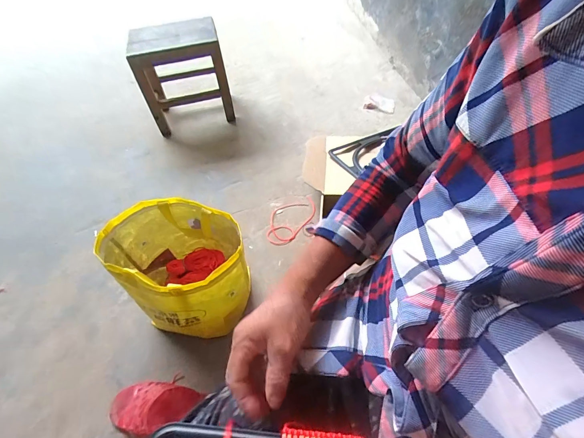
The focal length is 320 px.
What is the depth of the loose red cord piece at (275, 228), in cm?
93.4
